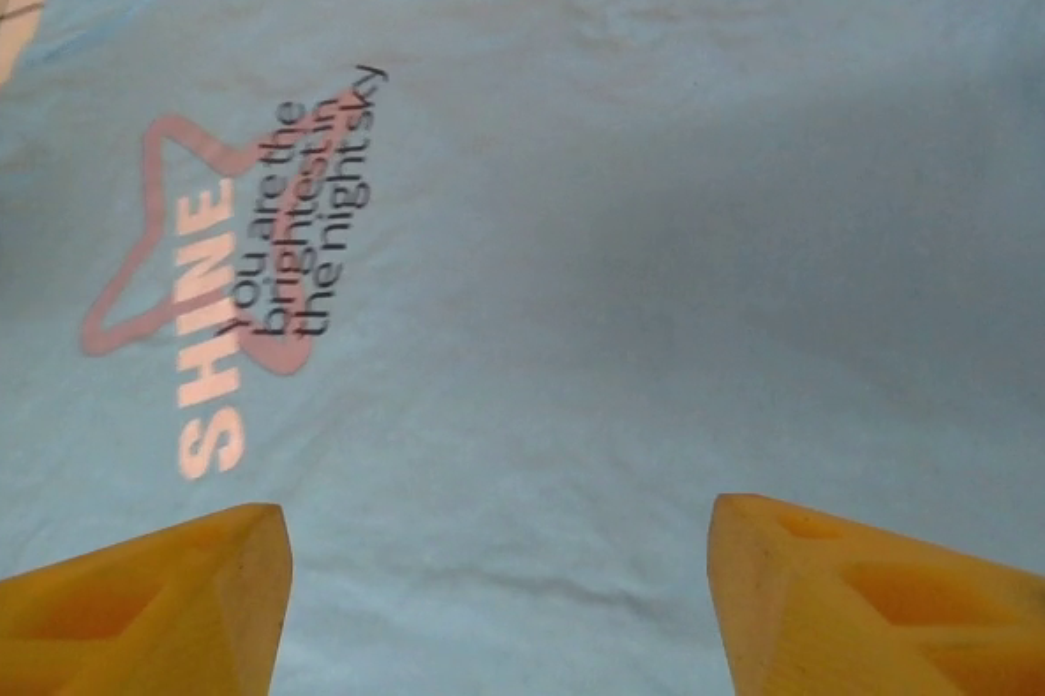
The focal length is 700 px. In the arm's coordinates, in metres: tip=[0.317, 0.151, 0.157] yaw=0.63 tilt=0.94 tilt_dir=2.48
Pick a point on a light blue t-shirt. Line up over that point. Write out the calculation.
Light blue t-shirt: pixel (490, 224)
Spot straight below the gripper: (660, 566)
Offset right in the image ≈ -0.051 m
Offset up in the image ≈ 0.130 m
Image right, in the arm's axes = (cos(yaw), sin(yaw)) = (cos(0.63), sin(0.63)) = (0.808, 0.589)
Image up, in the arm's axes = (-sin(yaw), cos(yaw)) = (-0.589, 0.808)
Move = offset right × image right + offset up × image up = -0.051 × (0.808, 0.589) + 0.130 × (-0.589, 0.808) = (-0.118, 0.075) m
Target = tip + move = (0.317, 0.151) + (-0.118, 0.075) = (0.199, 0.226) m
Distance to move = √((-0.118)² + 0.075²) = 0.140 m
Lined up before the move (within 0.02 m)? 0.140 ≥ 0.02, so no
